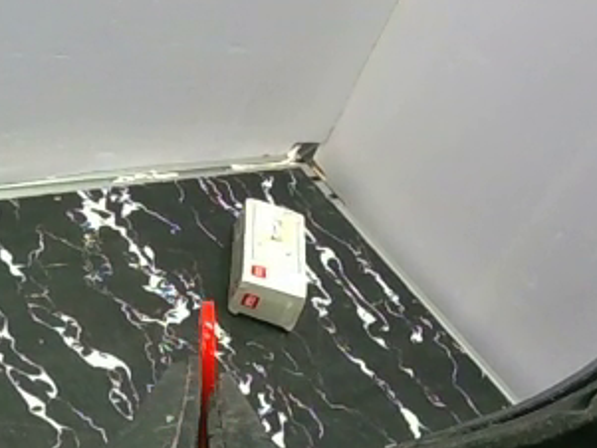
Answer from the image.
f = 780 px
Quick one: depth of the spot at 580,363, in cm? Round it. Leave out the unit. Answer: 67
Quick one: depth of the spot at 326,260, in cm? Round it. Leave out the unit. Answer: 71
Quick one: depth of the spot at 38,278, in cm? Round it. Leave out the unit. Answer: 55
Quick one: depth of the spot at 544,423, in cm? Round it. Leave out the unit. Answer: 14
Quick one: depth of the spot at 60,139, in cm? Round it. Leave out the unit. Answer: 65
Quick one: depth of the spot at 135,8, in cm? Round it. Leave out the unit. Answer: 62
